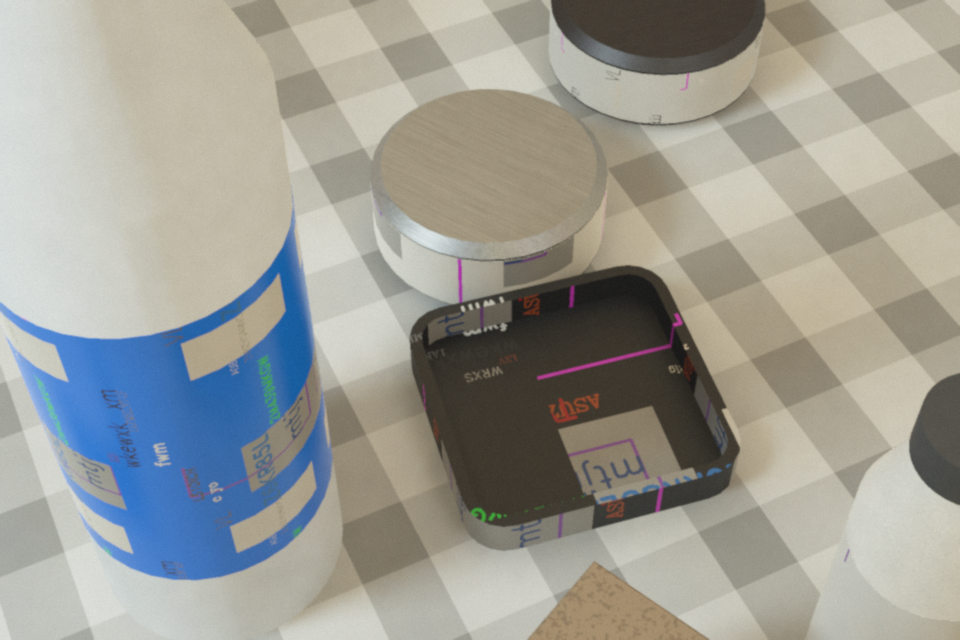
Quick one: depth of the can located at (487, 194)?
[1] 0.85m
[2] 0.52m
[2] 0.52m

At what distance from the camera does the point at (921, 388) appear?
[1] 0.15m
[2] 0.27m
[3] 0.51m
[3] 0.51m

What is the true 3D distance from the point at (14, 210) to the can located at (487, 194)?
[1] 0.48m
[2] 0.12m
[3] 0.24m
[3] 0.24m

Guess how far the tray located at (571, 407) is from the lens.
[1] 0.50m
[2] 0.85m
[1] 0.50m

Calculate the distance from the point at (921, 388) to the tray located at (571, 407).
[1] 0.26m
[2] 0.12m
[2] 0.12m

Give the range difference of the point at (757, 336) relative to the point at (863, 568).
[1] 0.07m
[2] 0.05m
[3] 0.15m
[4] 0.11m
[3] 0.15m

What's the z-distance of the point at (519, 464) from the camera?
[1] 1.25m
[2] 0.48m
[3] 0.30m
[4] 0.78m
[2] 0.48m

Which one is more distant from the lens: the point at (36, 428) or the point at (14, 210)?
[1] the point at (14, 210)
[2] the point at (36, 428)
[2] the point at (36, 428)

